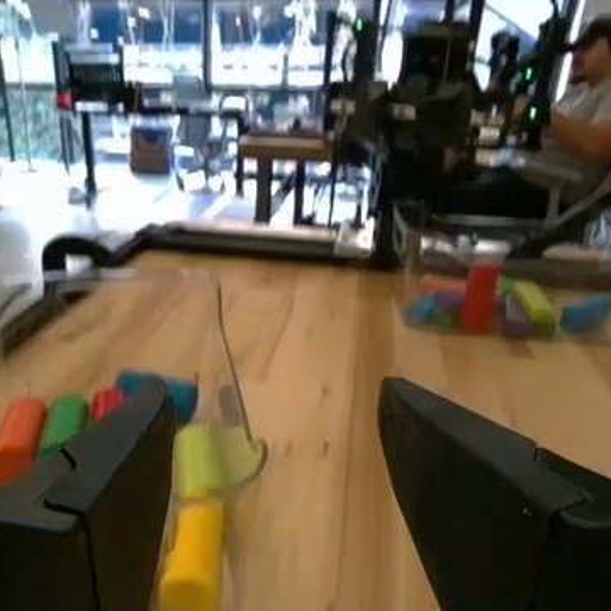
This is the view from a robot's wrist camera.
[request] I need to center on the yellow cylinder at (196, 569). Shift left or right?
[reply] left
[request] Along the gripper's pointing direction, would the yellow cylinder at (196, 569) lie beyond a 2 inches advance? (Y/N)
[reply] Y
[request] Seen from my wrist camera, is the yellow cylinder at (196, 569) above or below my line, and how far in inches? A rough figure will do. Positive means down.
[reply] 6
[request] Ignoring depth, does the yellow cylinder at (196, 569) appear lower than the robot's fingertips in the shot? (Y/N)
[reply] Y
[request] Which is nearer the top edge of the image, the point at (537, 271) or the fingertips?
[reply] the point at (537, 271)
